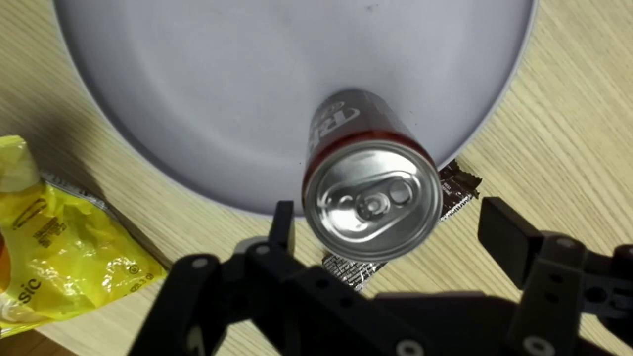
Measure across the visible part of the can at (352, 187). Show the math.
Physical size ≈ 5.3 cm
Endpoints: (309, 224), (413, 138)
Size in the image = √((413 - 309)² + (224 - 138)²) = 135 px
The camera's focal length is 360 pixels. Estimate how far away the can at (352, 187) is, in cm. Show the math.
Depth = focal length · physical size / size in the image = 360 · 5.3 / 135 = 14.1 cm
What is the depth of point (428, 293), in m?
0.10
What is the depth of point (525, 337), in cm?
7.3
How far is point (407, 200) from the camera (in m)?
0.14
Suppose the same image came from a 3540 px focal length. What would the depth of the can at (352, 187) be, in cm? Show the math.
Depth = focal length · physical size / size in the image = 3540 · 5.3 / 135 = 139.0 cm
